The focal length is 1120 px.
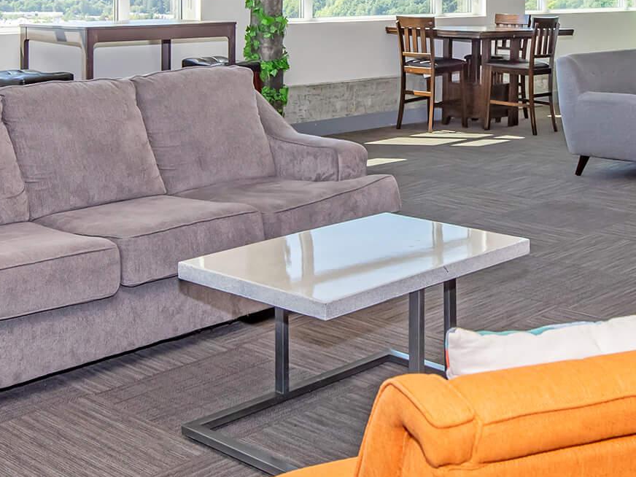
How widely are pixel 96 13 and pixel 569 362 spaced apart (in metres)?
7.39

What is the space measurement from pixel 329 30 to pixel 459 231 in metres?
6.20

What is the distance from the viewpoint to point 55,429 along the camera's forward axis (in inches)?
137

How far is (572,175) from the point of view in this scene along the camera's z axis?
300 inches

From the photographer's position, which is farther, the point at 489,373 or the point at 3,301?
the point at 3,301

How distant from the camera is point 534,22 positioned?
33.2ft

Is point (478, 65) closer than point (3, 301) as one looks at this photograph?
No

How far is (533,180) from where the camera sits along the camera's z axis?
745 centimetres

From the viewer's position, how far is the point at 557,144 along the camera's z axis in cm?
910

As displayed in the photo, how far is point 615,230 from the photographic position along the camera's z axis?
5925mm

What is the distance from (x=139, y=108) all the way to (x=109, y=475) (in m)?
1.96

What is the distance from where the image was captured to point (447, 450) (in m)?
1.24

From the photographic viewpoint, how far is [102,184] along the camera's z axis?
175 inches

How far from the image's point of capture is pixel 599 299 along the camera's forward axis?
4663 millimetres

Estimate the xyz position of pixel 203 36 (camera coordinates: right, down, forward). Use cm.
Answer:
(-83, -147, 811)

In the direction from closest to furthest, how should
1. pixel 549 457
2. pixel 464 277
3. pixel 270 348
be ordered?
pixel 549 457, pixel 270 348, pixel 464 277

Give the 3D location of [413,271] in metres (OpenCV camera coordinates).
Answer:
(0.28, 0.09, 3.21)

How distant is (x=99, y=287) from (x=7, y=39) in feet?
14.5

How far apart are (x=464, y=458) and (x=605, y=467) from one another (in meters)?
0.18

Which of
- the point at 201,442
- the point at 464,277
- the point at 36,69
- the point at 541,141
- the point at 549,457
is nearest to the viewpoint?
the point at 549,457

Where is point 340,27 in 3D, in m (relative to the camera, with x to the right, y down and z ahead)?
(0.20, -1.87, 9.80)

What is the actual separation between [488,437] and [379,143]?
8.00 metres

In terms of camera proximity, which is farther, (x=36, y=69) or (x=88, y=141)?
(x=36, y=69)
